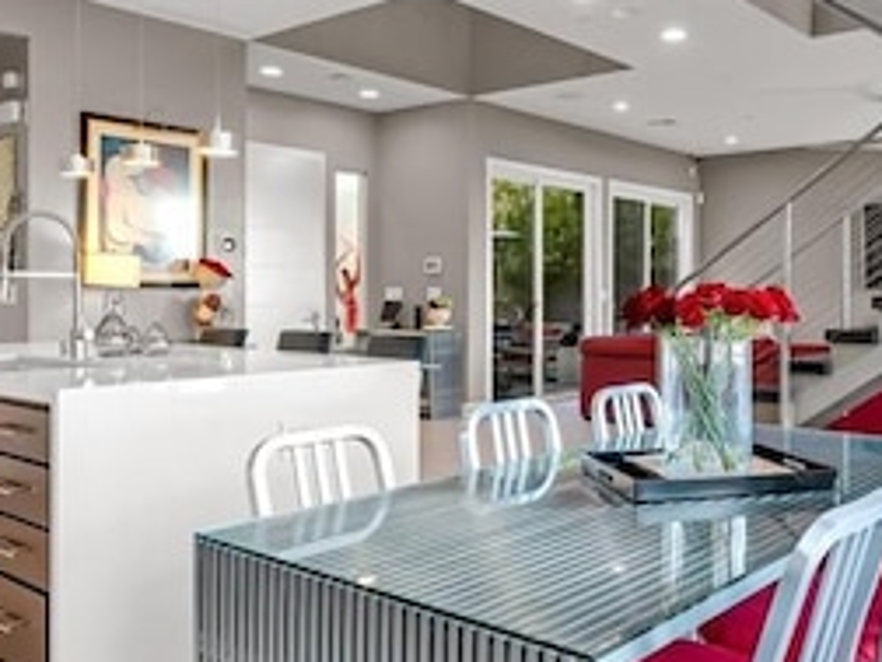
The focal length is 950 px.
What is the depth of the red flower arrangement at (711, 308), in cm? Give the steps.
Endpoints: (622, 307), (797, 309)
Physical span: about 38.4 cm
Span in the image = sqrt((797 - 622)^2 + (309 - 307)^2) = 175 px
Distance from the camera = focal length * physical span / span in the image = 950 * 38.4 / 175 = 208.5 cm
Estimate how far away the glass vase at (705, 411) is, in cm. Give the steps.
Endpoints: (705, 331), (705, 474)
Physical span: about 31.8 cm
Span in the image = 474 - 331 = 143 px
Distance from the camera = focal length * physical span / span in the image = 950 * 31.8 / 143 = 211.3 cm
